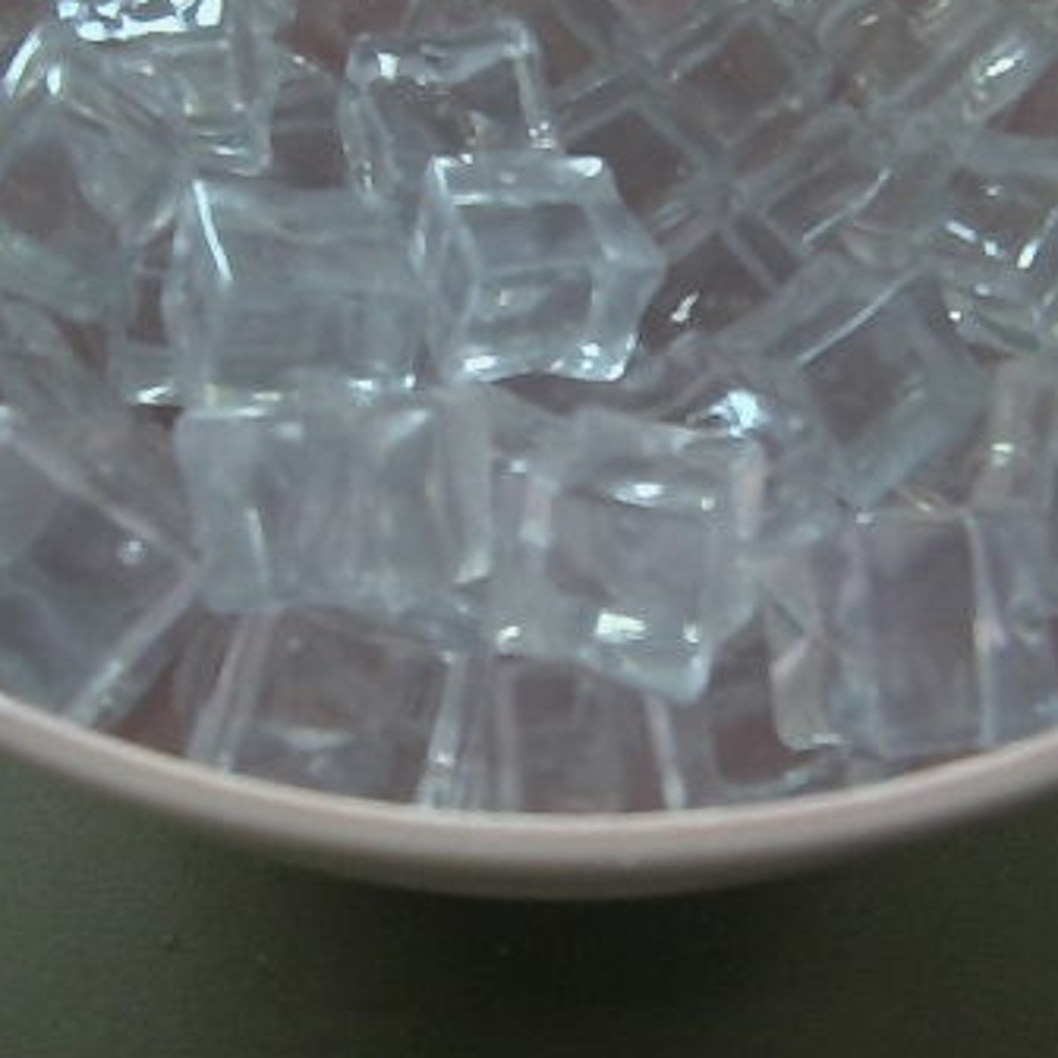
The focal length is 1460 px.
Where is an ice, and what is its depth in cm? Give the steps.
Position in the image: (536, 266)
Endpoints: (417, 268), (662, 261)
Size in the image = √((662 − 417)² + (268 − 261)²) = 245 px
Actual size ≈ 2.9 cm
Distance = focal length × actual size ÷ size in the image = 1460 × 2.9 ÷ 245 = 17.3 cm
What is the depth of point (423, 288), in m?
0.167
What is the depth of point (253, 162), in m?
0.182
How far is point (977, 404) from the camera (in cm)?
16.6
